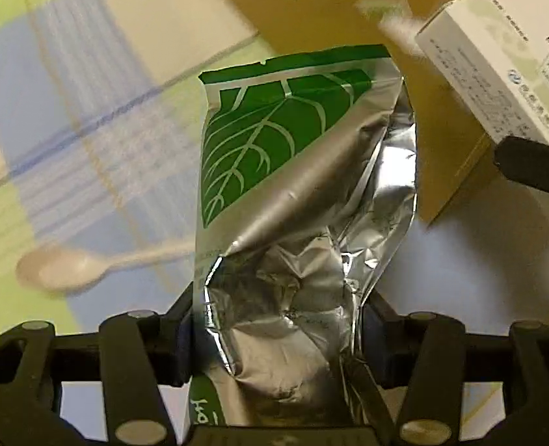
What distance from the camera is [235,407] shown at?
11.3 centimetres

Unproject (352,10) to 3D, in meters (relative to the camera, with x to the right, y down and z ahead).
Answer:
(0.045, -0.124, 0.262)

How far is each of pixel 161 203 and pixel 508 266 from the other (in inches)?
10.34

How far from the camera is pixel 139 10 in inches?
16.49

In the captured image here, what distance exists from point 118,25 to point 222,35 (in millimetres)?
101

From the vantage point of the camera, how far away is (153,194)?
0.351 m

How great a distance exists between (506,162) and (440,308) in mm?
180

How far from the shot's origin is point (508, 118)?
0.534 feet

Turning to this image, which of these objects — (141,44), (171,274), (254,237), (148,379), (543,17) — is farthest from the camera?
(141,44)

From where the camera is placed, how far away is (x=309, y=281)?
124 mm

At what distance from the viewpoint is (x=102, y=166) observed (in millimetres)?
358

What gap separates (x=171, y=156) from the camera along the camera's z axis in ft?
1.192

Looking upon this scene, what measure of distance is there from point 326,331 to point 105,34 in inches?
15.27

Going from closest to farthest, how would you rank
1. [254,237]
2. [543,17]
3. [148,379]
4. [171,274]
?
[148,379] → [254,237] → [543,17] → [171,274]

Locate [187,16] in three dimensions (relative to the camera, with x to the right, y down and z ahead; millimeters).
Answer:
(-83, -190, 417)

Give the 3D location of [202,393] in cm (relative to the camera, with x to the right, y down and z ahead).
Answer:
(-1.8, 4.3, 11.7)

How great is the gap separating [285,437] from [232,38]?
398 mm

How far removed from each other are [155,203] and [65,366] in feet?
0.862

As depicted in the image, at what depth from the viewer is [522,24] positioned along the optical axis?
162mm

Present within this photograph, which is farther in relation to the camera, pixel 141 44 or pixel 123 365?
pixel 141 44

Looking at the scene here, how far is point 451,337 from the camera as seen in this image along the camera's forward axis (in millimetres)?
92

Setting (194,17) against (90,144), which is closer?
(90,144)

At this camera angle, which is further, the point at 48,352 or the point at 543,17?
the point at 543,17
